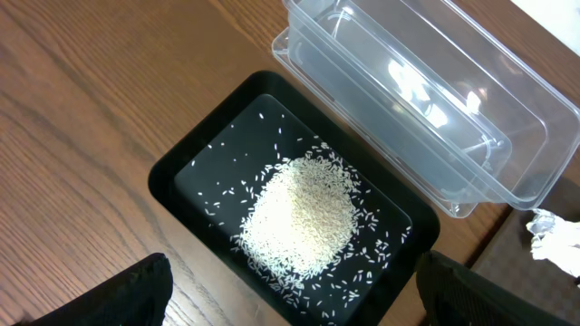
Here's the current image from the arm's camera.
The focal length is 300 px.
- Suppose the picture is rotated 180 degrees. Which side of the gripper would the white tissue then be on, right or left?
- left
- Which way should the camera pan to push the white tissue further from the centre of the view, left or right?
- left
